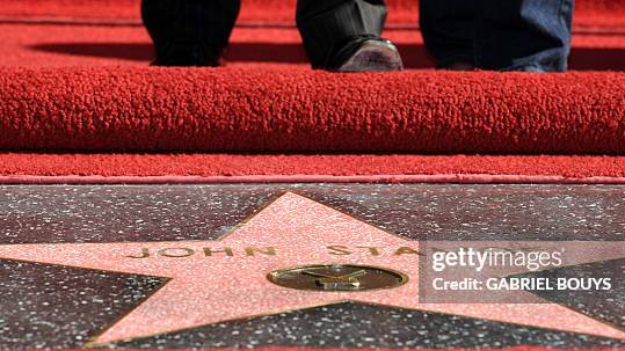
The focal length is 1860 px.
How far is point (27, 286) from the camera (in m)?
2.18
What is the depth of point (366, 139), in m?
2.84
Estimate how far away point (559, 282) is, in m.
2.20
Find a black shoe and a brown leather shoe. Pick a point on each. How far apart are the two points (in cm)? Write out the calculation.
Black shoe: at (189, 56), depth ≈ 338.5 cm
Brown leather shoe: at (370, 57), depth ≈ 303.4 cm
Difference in the image plane ≈ 32.8 cm
Depth difference = 338.5 - 303.4 = 35.1 cm
Total distance = √(difference in the image plane² + depth difference²) = √(32.8² + 35.1²) = 48.0 cm
